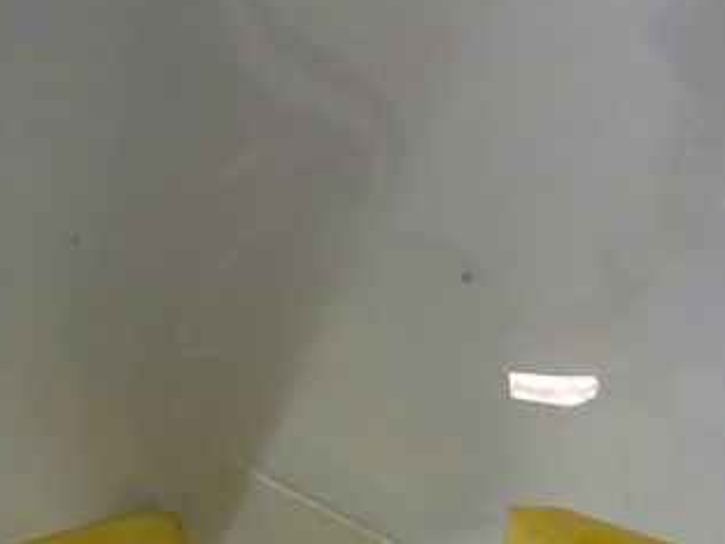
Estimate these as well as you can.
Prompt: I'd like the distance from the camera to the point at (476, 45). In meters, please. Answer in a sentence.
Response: From the viewpoint of this photo, the point at (476, 45) is 0.087 m away.

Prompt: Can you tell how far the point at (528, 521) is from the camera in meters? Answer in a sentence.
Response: The depth of the point at (528, 521) is 0.088 m.

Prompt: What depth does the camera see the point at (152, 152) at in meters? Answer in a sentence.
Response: The point at (152, 152) has a depth from the camera of 0.081 m.

